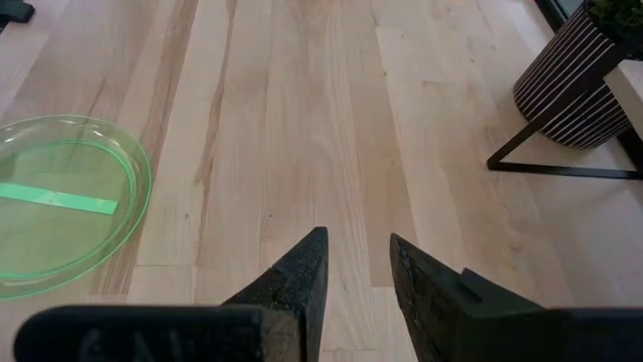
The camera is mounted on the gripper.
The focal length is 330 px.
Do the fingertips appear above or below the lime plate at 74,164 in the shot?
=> below
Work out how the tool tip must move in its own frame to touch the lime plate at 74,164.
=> 22.6 cm left, 2.8 cm down and 17.0 cm forward
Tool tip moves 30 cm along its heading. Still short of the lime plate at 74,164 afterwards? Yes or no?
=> no
